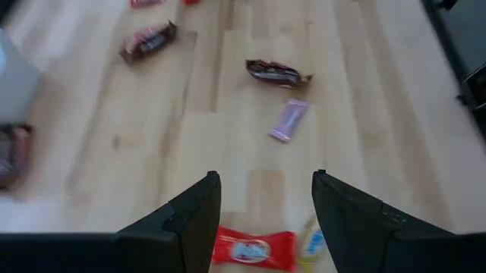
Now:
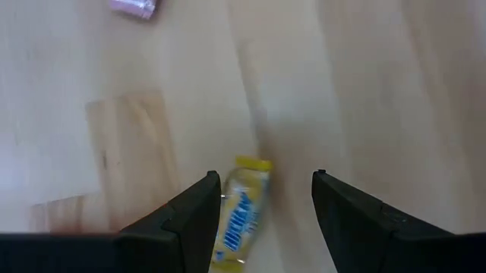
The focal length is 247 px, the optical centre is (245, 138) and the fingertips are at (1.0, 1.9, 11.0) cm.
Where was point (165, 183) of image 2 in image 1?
[279, 217]
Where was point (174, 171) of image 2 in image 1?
[284, 211]
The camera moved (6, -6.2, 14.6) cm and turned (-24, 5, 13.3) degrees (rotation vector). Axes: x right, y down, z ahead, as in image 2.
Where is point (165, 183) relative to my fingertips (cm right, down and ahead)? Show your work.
In image 1: (279, 217)
Lens distortion: small
With the camera's turn undone = (279, 217) rotated by (24, -5, -13.3) degrees = (261, 105)
Parallax in x = 261 - 165 = 96 px
Pixels from centre = 261 - 245 = 16 px
Depth = (focal length × move right - pixels from centre × move ahead) / parallax = (247 × 6 - 16 × 14.6) / 96 = (1482 - 233.6) / 96 = 1248.4 / 96 = 13.0 cm
Right of the camera = (x - centre x) × depth / focal length = (165 - 245) × 13.0 / 247 = -4.2 cm
Down from the camera = (y - centre y) × depth / focal length = (183 - 138) × 13.0 / 247 = 2.4 cm
Offset = (right, down, depth) - fingertips = (-4.2, 2.4, 13.0) - (1.0, 1.9, 11.0) = (-5.2, 0.5, 2.0) cm
Is that point where the fingertips would close? no
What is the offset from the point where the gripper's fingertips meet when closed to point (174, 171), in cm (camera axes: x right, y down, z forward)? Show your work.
In image 1: (284, 211)
Lens distortion: small
With the camera's turn undone = (284, 211) rotated by (24, -5, -13.3) degrees = (265, 98)
Parallax in x = 265 - 174 = 91 px
Pixels from centre = 265 - 245 = 20 px
Depth = (focal length × move right - pixels from centre × move ahead) / parallax = (247 × 6 - 20 × 14.6) / 91 = (1482 - 292) / 91 = 1190 / 91 = 13.1 cm
Right of the camera = (x - centre x) × depth / focal length = (174 - 245) × 13.1 / 247 = -3.8 cm
Down from the camera = (y - centre y) × depth / focal length = (171 - 138) × 13.1 / 247 = 1.8 cm
Offset = (right, down, depth) - fingertips = (-3.8, 1.8, 13.1) - (1.0, 1.9, 11.0) = (-4.8, -0.1, 2.1) cm
Is that point where the fingertips would close? no
